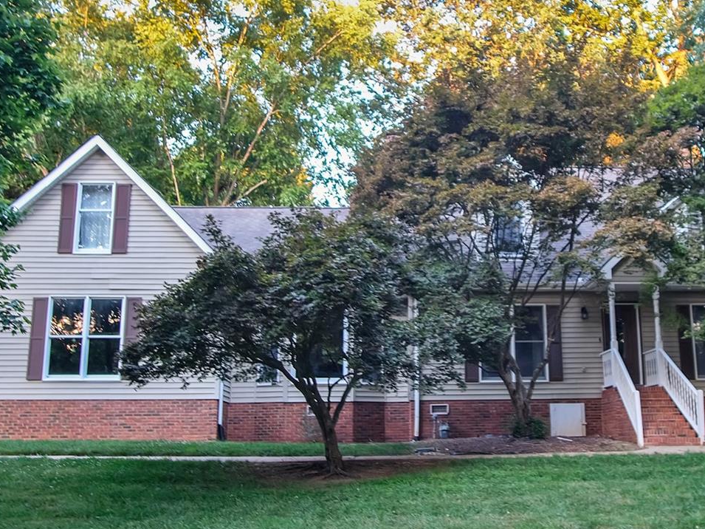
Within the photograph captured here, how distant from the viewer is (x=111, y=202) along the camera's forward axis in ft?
55.9

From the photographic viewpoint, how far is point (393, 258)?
1043 cm

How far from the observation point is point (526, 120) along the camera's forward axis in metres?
14.0

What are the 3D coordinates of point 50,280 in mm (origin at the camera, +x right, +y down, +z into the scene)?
(-5857, 264, 16793)

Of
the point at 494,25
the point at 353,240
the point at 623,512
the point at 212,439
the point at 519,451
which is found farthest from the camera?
the point at 494,25

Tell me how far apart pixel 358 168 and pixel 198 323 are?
6.11 m

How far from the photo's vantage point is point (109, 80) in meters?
25.9

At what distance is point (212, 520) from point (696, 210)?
33.5 ft

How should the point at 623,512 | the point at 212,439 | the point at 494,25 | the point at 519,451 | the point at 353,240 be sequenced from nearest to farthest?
the point at 623,512 < the point at 353,240 < the point at 519,451 < the point at 212,439 < the point at 494,25

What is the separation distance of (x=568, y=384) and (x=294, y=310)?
9.18m

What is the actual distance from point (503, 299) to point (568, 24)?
49.4ft

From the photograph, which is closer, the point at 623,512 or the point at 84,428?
the point at 623,512

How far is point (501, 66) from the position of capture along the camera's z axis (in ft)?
54.7

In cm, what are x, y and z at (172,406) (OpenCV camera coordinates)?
(-342, 271, 1655)

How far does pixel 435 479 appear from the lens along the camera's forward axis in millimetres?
10493

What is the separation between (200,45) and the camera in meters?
29.5

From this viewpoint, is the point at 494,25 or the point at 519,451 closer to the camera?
the point at 519,451

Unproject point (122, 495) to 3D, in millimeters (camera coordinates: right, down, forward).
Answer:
(-2487, 2512, 9553)

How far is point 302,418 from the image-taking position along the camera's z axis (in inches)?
663

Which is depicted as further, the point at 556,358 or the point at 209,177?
the point at 209,177

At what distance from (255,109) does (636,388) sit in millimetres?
18206

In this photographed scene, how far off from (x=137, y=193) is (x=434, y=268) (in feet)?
26.8

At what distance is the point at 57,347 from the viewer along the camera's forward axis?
16765 mm
